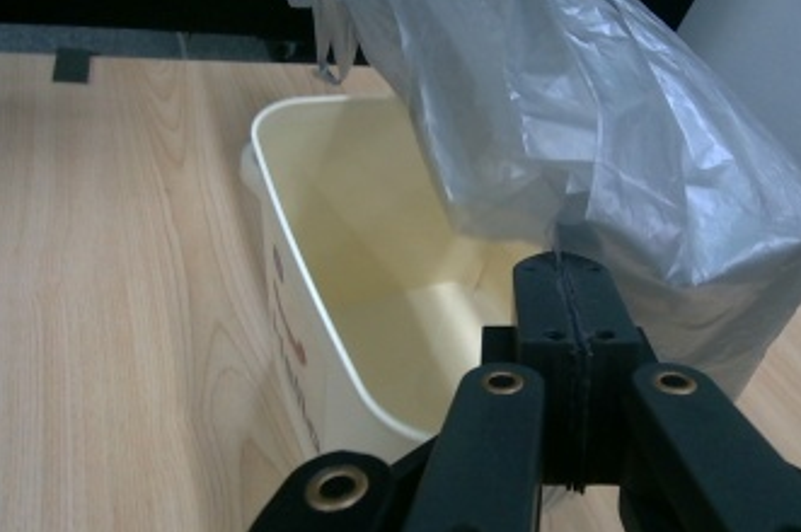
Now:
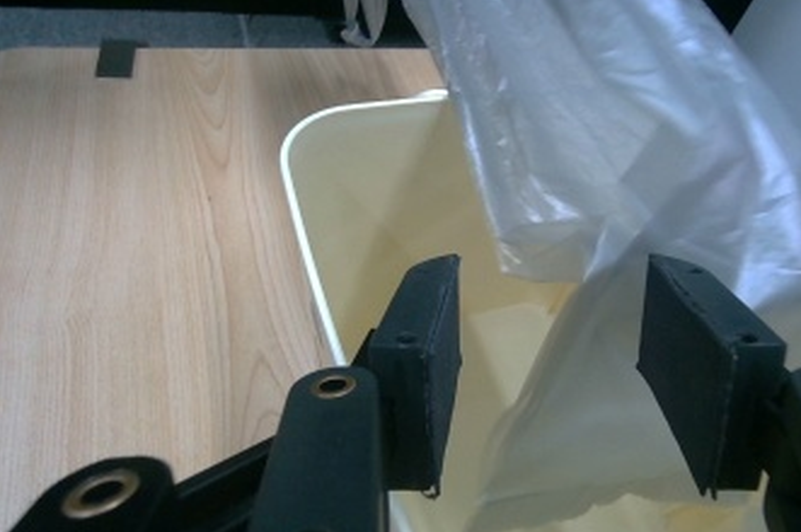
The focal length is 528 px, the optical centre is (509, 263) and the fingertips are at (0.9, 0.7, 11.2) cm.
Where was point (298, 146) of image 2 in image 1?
[265, 128]
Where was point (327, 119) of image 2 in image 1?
[287, 109]
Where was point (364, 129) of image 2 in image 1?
[317, 118]
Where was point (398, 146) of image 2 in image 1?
[345, 134]
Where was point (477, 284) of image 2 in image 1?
[413, 262]
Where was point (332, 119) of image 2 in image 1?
[291, 109]
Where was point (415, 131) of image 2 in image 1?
[361, 123]
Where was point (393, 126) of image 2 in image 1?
[342, 118]
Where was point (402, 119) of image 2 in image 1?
[350, 112]
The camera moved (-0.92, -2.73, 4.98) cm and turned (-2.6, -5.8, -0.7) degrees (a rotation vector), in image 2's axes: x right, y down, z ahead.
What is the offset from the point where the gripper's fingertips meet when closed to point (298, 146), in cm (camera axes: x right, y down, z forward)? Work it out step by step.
Same point in image 1: (265, 128)
Lens distortion: small
With the camera's turn undone = (265, 128) rotated by (2.6, 5.8, 0.7) degrees = (326, 106)
Parallax in y = 106 − 146 = -40 px
Pixels from centre = 106 − 263 = -157 px
Depth = (focal length × move down − pixels from centre × move ahead) ÷ parallax = (528 × (-2.73) − (-157) × 4.98) ÷ (-40) = (-1441.44 − (-781.86)) ÷ (-40) = -659.58 ÷ (-40) = 16.5 cm
Right of the camera = (x − centre x) × depth ÷ focal length = (298 − 509) × 16.5 ÷ 528 = -6.6 cm
Down from the camera = (y − centre y) × depth ÷ focal length = (146 − 263) × 16.5 ÷ 528 = -3.7 cm
From the fingertips = (right, down, depth) − fingertips = (-6.6, -3.7, 16.5) − (0.9, 0.7, 11.2) = (-7.5, -4.4, 5.3) cm
Between the fingers? no
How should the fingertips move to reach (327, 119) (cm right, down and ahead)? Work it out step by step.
Same point in image 1: (287, 109)
Lens distortion: small
With the camera's turn undone = (287, 109) rotated by (2.6, 5.8, 0.7) degrees = (347, 86)
Parallax in y = 86 − 119 = -33 px
Pixels from centre = 86 − 263 = -177 px
Depth = (focal length × move down − pixels from centre × move ahead) ÷ parallax = (528 × (-2.73) − (-177) × 4.98) ÷ (-33) = (-1441.44 − (-881.46)) ÷ (-33) = -559.98 ÷ (-33) = 17.0 cm
Right of the camera = (x − centre x) × depth ÷ focal length = (327 − 509) × 17.0 ÷ 528 = -5.9 cm
Down from the camera = (y − centre y) × depth ÷ focal length = (119 − 263) × 17.0 ÷ 528 = -4.6 cm
From the fingertips = (right, down, depth) − fingertips = (-5.9, -4.6, 17.0) − (0.9, 0.7, 11.2) = (-6.8, -5.3, 5.8) cm
Between the fingers? no
